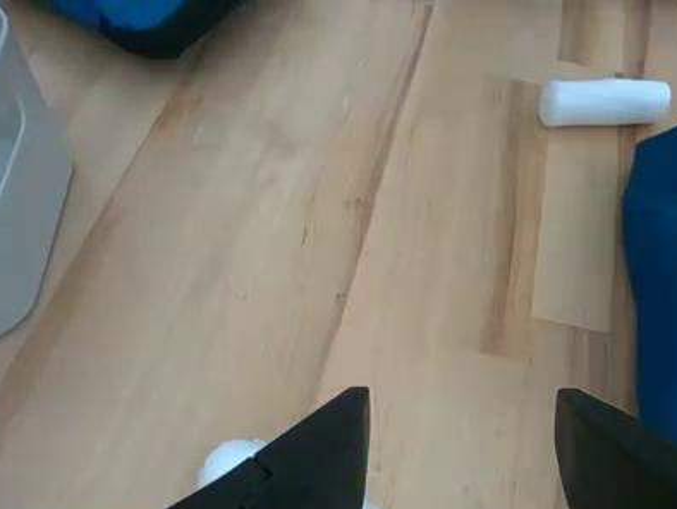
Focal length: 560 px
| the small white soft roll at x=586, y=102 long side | 0.081m |
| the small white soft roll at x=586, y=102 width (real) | 0.026m |
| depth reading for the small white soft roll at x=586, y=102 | 0.332m |
